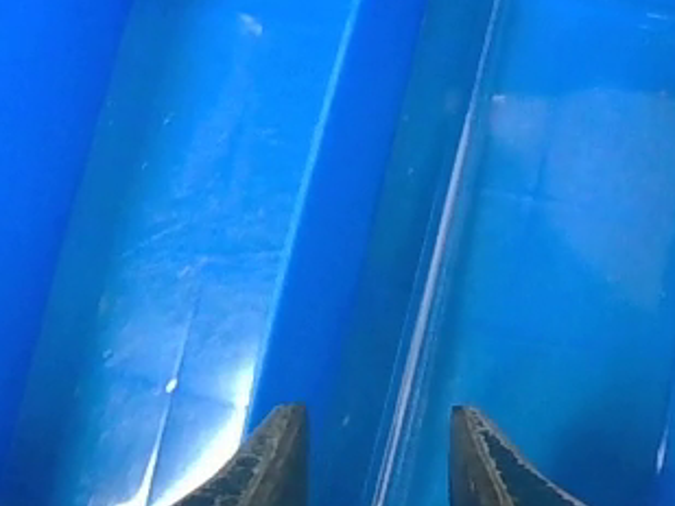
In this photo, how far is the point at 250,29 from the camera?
9.36 inches

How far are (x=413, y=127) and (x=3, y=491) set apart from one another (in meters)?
0.143

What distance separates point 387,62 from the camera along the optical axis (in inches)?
7.90

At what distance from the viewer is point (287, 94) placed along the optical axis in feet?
0.765

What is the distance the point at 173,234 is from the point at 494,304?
0.087 m

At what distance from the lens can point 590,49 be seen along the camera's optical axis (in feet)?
0.711

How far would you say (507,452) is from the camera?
0.115 meters

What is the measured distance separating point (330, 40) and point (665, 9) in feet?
0.283

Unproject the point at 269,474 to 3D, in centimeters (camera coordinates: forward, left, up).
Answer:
(10.9, 0.9, -2.8)

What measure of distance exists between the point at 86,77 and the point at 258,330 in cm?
8.0

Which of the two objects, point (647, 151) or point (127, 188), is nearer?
point (647, 151)

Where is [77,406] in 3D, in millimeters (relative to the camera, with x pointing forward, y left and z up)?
(226, 68, -41)

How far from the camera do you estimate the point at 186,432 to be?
8.63 inches

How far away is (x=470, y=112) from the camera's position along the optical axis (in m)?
0.220

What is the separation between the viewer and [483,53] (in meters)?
0.222

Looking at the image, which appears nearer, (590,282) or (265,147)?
(590,282)
